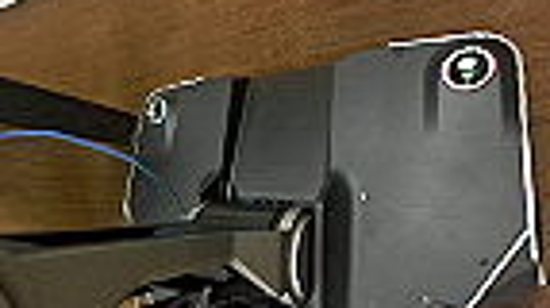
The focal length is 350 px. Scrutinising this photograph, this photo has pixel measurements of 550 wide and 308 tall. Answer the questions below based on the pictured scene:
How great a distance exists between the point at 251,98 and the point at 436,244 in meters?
0.393

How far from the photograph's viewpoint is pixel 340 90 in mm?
517

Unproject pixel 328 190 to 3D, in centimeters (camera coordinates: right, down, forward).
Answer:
(7.3, 5.0, 47.9)

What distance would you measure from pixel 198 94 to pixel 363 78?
12.42 inches

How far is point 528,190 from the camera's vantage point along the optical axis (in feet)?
1.289

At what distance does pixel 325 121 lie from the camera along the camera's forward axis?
56.1cm

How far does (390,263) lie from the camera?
43.5cm

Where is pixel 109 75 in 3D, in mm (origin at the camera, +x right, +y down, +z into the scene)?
(-531, -254, 1096)

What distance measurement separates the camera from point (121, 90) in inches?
42.17

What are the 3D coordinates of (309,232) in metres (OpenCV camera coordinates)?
(0.043, 0.098, 0.433)

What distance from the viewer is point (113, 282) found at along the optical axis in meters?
0.206

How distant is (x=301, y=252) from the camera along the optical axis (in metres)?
0.416

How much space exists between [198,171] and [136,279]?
394 mm

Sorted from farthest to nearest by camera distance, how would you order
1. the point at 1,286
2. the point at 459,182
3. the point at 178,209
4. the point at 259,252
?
1. the point at 178,209
2. the point at 459,182
3. the point at 259,252
4. the point at 1,286

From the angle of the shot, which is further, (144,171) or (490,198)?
(144,171)

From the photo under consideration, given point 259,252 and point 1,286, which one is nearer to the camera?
point 1,286

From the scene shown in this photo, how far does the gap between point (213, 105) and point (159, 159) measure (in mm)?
153

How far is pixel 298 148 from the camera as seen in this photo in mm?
567

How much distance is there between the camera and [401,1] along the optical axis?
2.257 ft

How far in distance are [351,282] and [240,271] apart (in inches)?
6.55

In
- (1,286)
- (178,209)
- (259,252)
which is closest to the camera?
(1,286)

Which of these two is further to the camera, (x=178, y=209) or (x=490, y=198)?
(x=178, y=209)

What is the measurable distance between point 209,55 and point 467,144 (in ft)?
2.136
